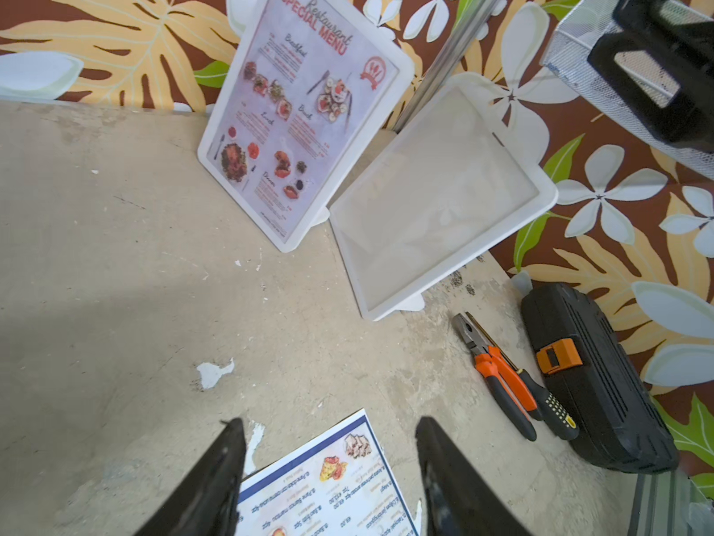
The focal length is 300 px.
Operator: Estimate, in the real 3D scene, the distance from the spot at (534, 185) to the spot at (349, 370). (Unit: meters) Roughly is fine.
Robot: 0.24 m
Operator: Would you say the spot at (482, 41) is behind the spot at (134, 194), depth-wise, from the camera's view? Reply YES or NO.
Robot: YES
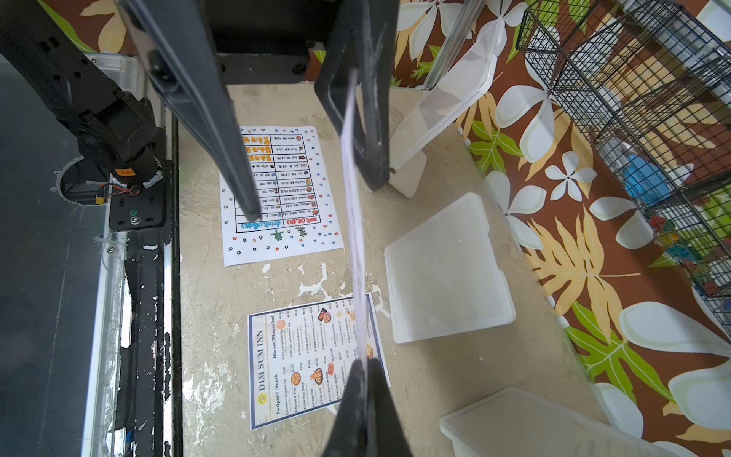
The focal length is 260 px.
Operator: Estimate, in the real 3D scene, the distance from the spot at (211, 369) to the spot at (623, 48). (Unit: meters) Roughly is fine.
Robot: 0.82 m
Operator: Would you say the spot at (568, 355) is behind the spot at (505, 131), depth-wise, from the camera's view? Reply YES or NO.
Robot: NO
